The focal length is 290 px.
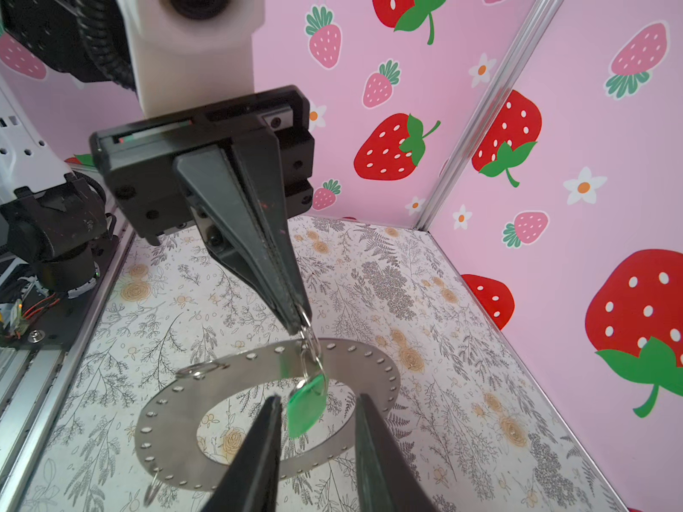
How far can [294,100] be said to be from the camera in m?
0.149

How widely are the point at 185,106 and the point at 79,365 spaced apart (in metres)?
0.365

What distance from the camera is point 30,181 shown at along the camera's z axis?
27.6cm

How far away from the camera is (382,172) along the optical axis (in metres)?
0.766

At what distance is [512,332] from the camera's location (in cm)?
64.6

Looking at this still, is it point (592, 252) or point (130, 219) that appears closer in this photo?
point (130, 219)

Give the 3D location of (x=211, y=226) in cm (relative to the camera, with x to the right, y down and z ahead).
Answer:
(-6.7, -1.4, 14.1)

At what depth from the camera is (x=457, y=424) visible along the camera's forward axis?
445mm

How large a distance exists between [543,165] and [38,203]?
0.812 m

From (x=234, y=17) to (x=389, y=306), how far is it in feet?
1.753

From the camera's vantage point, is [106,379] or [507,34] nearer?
[106,379]

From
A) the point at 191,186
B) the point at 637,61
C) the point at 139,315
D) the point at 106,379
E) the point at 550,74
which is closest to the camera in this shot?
the point at 191,186

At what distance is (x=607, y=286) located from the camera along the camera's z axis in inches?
20.08

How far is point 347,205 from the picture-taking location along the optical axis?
80.5 cm

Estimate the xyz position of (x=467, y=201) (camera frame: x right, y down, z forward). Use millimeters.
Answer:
(323, -135, 775)

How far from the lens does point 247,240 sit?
114 millimetres

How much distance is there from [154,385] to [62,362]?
11.2cm
